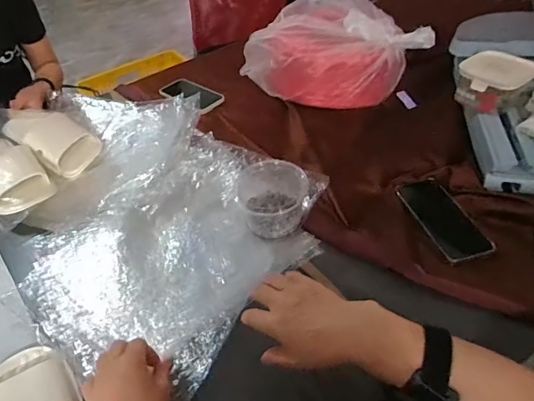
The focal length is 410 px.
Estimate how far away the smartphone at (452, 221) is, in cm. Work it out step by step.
Opposite edges: (408, 182), (476, 258)
Actual span across the view ≈ 16.1 cm
Span in the image = sqrt((476 - 408)^2 + (258 - 182)^2) = 102 px
Depth = focal length * actual span / span in the image = 410 * 16.1 / 102 = 64.7 cm
